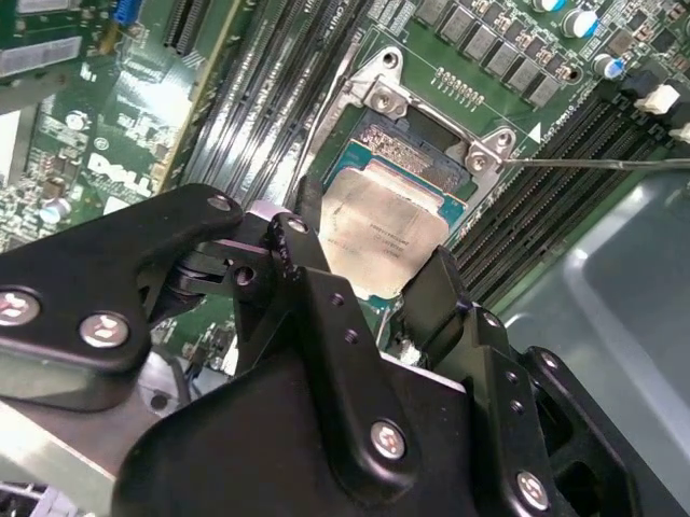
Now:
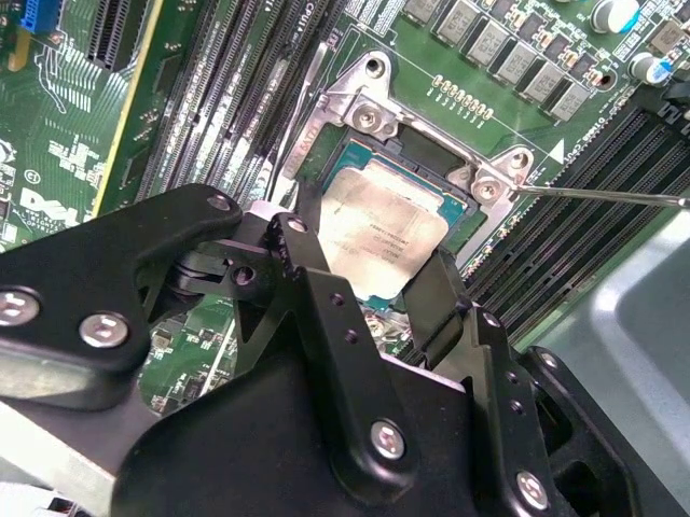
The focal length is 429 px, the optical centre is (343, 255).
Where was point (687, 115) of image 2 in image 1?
[636, 104]
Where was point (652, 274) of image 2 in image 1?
[613, 237]
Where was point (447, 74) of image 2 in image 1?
[448, 67]
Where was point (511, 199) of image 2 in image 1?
[497, 172]
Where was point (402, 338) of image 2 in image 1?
hidden
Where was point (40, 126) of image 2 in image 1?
[113, 101]
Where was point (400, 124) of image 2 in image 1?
[409, 106]
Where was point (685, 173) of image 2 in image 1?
[637, 153]
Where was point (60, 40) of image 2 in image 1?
[138, 31]
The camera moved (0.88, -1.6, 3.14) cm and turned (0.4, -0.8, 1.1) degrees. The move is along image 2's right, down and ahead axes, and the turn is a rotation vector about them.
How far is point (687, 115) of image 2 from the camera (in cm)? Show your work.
In image 1: (636, 104)
Lens distortion: small
Without the rotation = (636, 104) rotated by (-0.4, 0.8, -1.1) degrees = (641, 100)
Parallax in x = 641 − 687 = -46 px
Pixels from centre = 641 − 343 = 298 px
Depth = (focal length × move right − pixels from centre × move ahead) ÷ parallax = (429 × 0.88 − 298 × 3.14) ÷ (-46) = (377.52 − 935.72) ÷ (-46) = -558.2 ÷ (-46) = 12.1 cm
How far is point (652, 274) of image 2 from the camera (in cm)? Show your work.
In image 1: (613, 237)
Lens distortion: small
Without the rotation = (613, 237) rotated by (-0.4, 0.8, -1.1) degrees = (621, 235)
Parallax in y = 235 − 274 = -39 px
Pixels from centre = 235 − 255 = -20 px
Depth = (focal length × move down − pixels from centre × move ahead) ÷ parallax = (429 × (-1.6) − (-20) × 3.14) ÷ (-39) = (-686.4 − (-62.8)) ÷ (-39) = -623.6 ÷ (-39) = 16.0 cm
